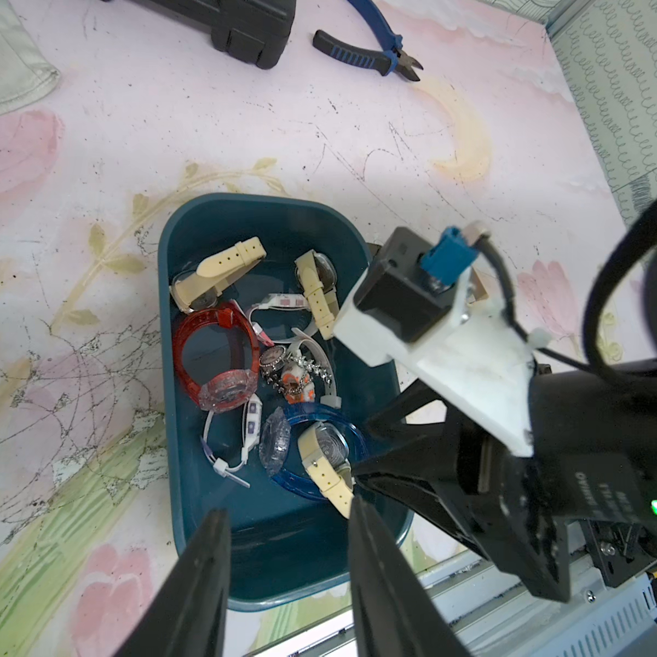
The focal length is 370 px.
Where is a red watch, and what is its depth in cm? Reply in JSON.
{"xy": [230, 388], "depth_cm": 24.5}
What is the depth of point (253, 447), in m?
0.266
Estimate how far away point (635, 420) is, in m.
0.132
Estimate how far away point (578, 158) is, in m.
0.607
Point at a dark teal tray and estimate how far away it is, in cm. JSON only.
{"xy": [288, 532], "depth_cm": 27.5}
